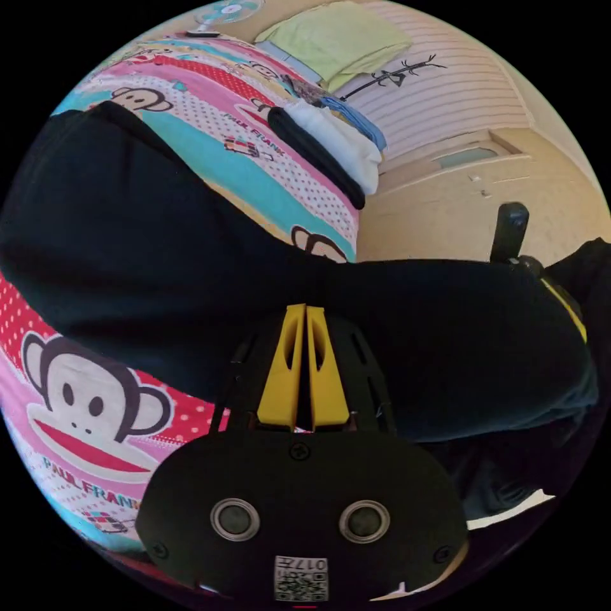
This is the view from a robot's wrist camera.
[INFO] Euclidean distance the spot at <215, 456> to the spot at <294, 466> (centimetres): 2.6
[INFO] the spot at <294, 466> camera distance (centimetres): 4.2
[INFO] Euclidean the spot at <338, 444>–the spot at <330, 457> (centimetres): 0.5
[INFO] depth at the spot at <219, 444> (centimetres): 4.6
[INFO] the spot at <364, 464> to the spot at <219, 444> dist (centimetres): 4.7
